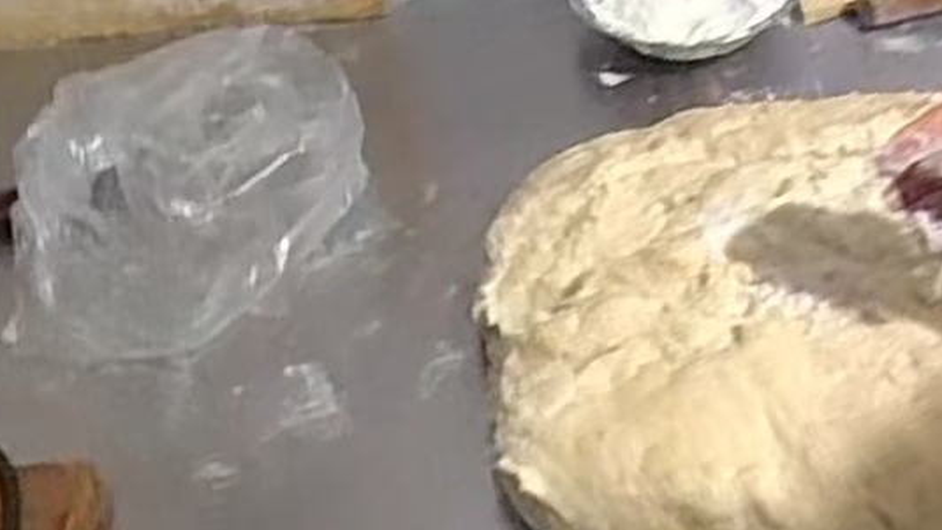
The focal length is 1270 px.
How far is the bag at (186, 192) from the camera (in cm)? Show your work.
Endpoints: (16, 179), (368, 179)
Physical size ~ 20.2 cm
Apparent size = 368 - 16 = 352 px
Depth = focal length * physical size / apparent size = 1270 * 20.2 / 352 = 72.9 cm
